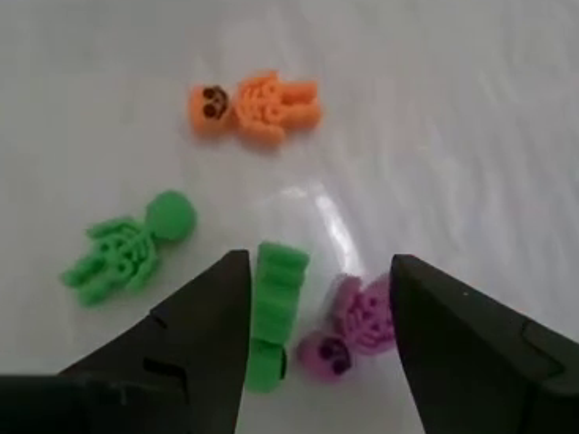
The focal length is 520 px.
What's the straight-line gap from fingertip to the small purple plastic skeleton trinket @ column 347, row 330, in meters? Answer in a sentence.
The gap from the gripper tips to the small purple plastic skeleton trinket @ column 347, row 330 is around 0.018 m.
